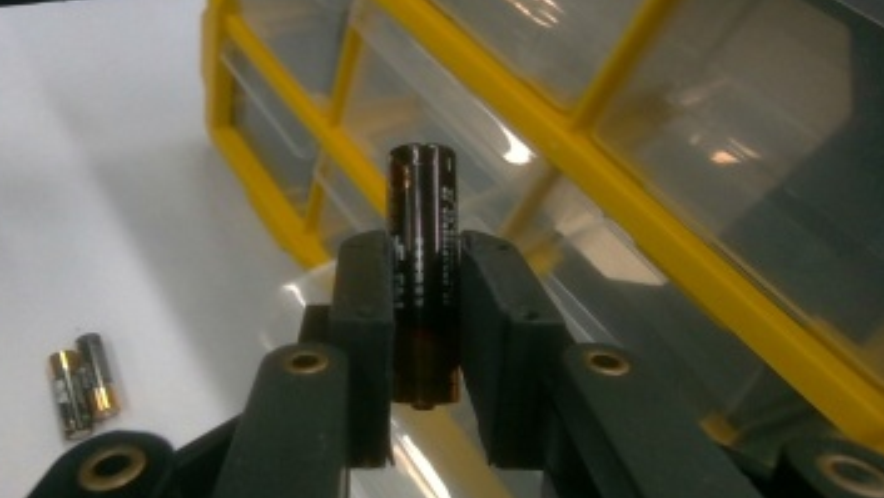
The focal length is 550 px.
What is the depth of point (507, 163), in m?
0.213
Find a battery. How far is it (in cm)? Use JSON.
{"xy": [421, 176], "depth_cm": 10.2}
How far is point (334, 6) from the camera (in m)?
0.259
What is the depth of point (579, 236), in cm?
21.0
